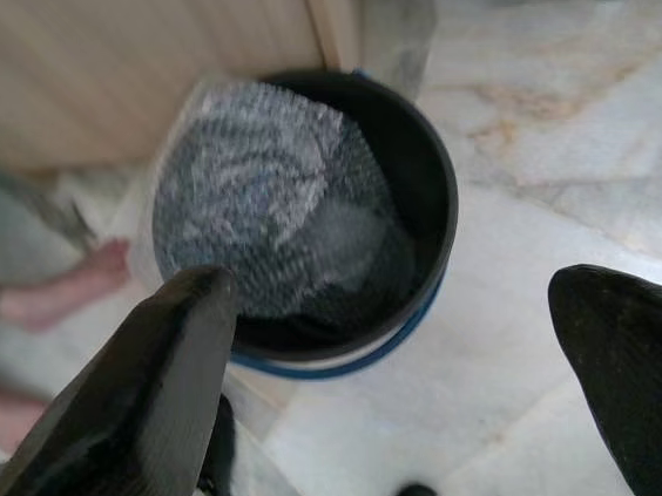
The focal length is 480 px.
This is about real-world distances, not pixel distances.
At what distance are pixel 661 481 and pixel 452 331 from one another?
596 mm

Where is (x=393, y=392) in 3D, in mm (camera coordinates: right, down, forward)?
(85, 195, 643)

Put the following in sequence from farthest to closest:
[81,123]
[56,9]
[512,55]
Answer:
[512,55] → [81,123] → [56,9]

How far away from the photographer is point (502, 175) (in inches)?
27.29

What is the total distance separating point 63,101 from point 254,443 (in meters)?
0.503

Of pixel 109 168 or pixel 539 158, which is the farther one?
pixel 109 168

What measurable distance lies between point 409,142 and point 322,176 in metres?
0.096

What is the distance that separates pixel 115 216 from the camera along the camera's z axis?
0.802 metres

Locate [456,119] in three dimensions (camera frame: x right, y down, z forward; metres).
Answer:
(0.191, -0.197, 0.727)

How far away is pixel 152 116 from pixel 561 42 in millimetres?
611

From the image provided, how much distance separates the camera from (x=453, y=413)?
0.625 m

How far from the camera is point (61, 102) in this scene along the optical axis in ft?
1.827

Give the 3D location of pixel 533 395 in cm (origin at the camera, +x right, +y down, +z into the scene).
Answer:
(26.1, 19.1, 61.5)

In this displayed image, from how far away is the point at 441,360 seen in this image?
64.3cm

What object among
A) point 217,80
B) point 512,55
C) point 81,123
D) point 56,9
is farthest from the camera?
point 512,55

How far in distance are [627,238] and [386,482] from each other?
0.457 meters

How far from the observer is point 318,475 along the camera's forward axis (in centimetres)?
63.3

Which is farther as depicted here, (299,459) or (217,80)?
(299,459)

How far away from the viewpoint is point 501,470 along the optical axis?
0.601 meters

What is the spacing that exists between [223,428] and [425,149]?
18.12 inches

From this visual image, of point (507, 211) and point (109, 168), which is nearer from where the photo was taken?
point (507, 211)

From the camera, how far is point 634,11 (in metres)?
0.720

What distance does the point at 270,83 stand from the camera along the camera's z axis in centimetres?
48.3
